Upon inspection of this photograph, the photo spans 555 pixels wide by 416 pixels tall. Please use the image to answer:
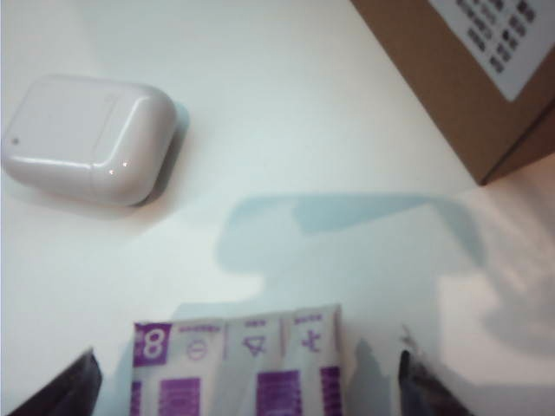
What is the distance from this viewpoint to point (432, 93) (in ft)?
0.433

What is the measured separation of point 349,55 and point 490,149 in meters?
0.066

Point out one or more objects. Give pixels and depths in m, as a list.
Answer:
- small white case (87, 139): 0.124 m

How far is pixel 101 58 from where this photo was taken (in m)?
0.163

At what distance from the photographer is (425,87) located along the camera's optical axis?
0.134 metres

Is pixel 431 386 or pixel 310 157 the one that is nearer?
pixel 431 386

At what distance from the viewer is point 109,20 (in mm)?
170

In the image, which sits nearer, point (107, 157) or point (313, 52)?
point (107, 157)

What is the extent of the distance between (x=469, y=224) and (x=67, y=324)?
13.2cm

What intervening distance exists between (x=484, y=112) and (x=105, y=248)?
12.5cm

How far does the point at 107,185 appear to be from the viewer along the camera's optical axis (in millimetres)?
122

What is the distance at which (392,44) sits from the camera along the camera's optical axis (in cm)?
14.4

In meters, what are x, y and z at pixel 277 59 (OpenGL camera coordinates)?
(-0.003, 0.059, -0.155)

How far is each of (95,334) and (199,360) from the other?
2.15 inches

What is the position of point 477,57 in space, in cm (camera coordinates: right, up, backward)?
(5.1, 4.0, -10.4)

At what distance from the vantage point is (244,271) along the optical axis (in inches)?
4.99

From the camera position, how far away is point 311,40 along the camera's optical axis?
0.157 meters

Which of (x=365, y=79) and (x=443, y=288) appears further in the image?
(x=365, y=79)
